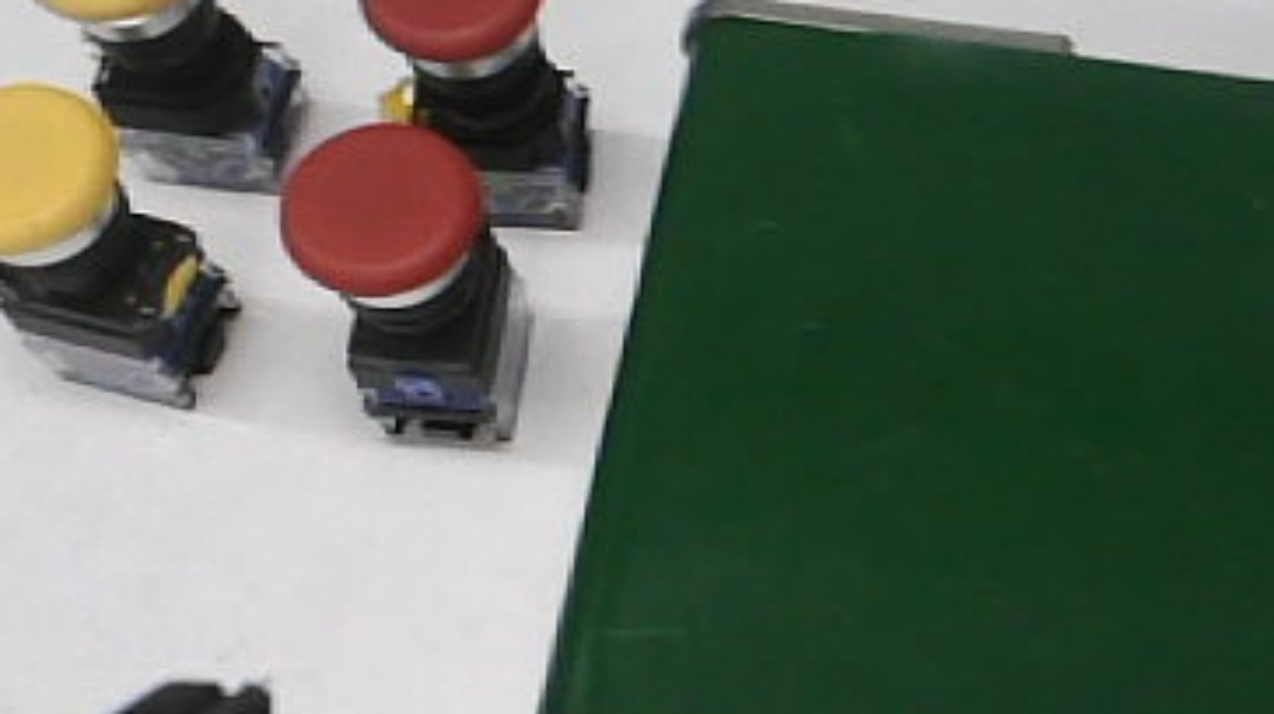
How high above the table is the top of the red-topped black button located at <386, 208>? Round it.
7 centimeters
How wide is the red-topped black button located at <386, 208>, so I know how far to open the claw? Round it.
4 centimeters
